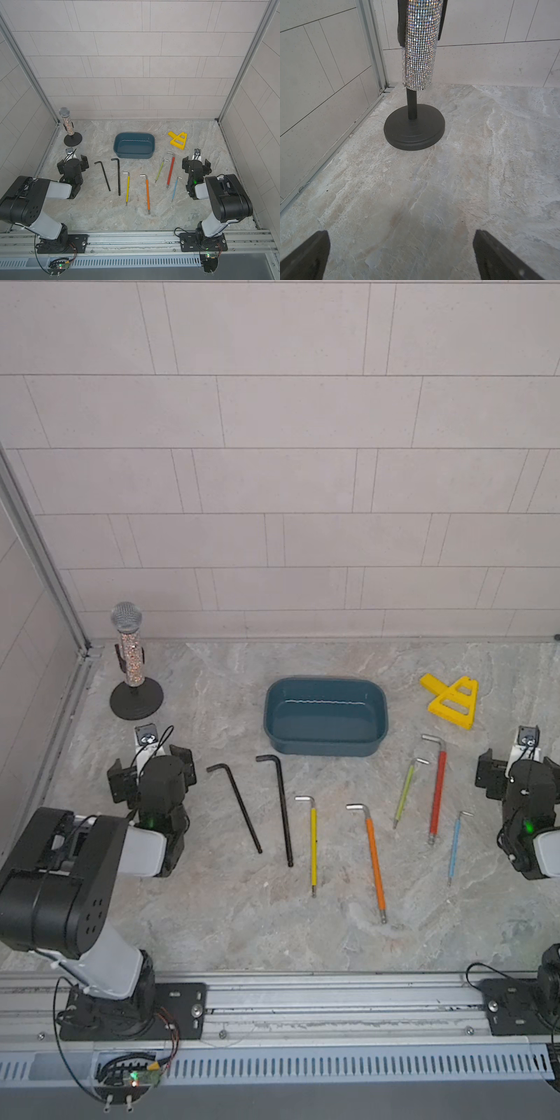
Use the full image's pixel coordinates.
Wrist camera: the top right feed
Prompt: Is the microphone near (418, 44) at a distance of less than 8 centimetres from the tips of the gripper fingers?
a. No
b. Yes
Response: a. No

